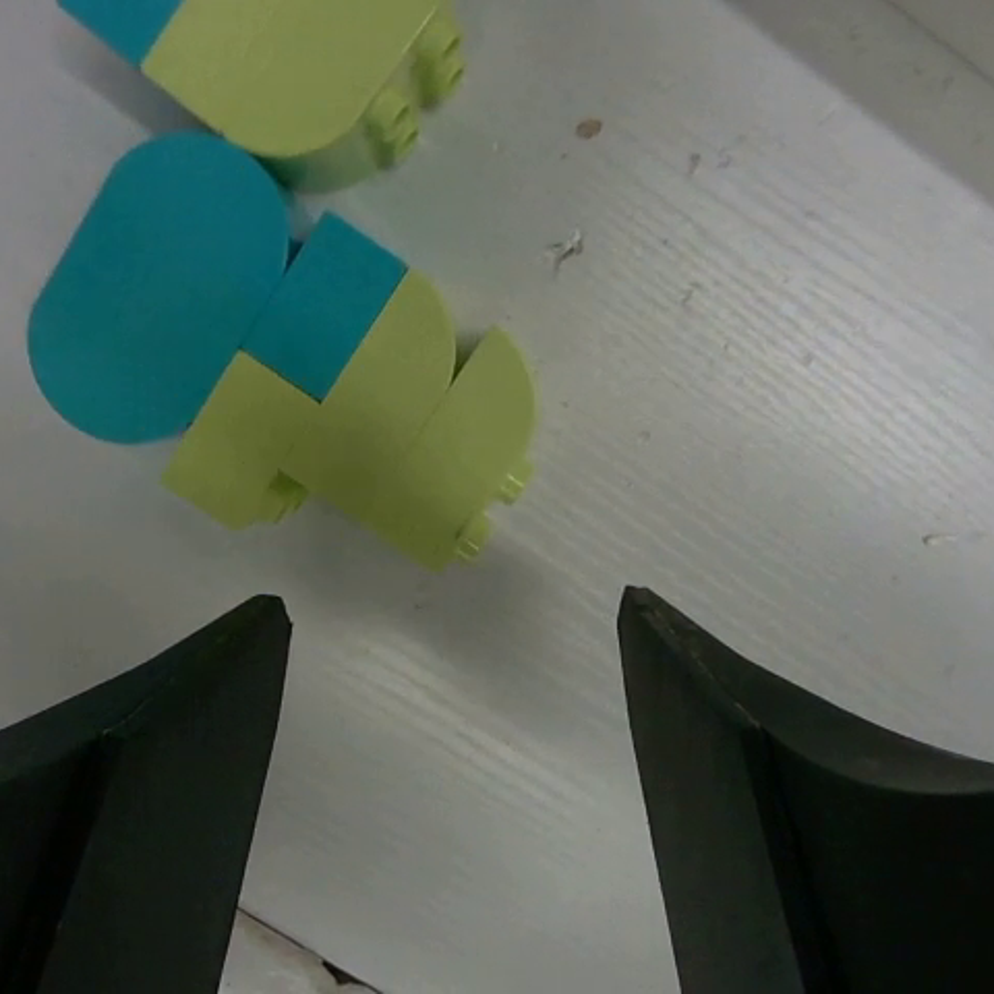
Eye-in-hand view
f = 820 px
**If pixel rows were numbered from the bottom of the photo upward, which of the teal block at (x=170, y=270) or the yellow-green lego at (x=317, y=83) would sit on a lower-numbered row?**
The teal block

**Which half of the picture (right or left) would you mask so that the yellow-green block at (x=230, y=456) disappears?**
Left

